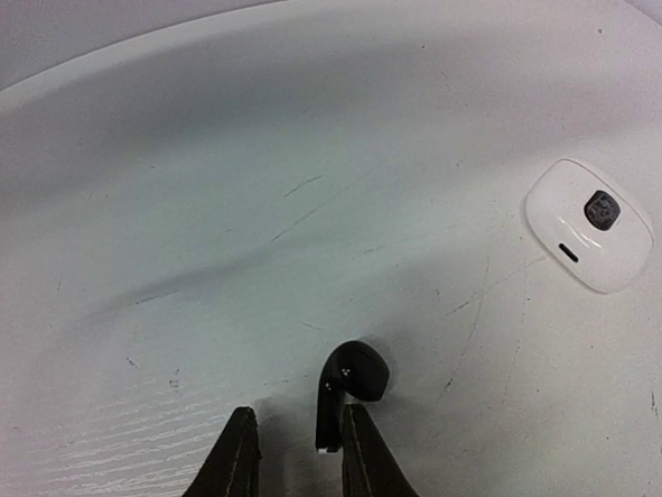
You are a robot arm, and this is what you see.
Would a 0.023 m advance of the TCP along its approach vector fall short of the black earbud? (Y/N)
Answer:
N
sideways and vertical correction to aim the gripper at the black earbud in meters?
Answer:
Needs 0.014 m to the right and 0.010 m up to point at the black earbud.
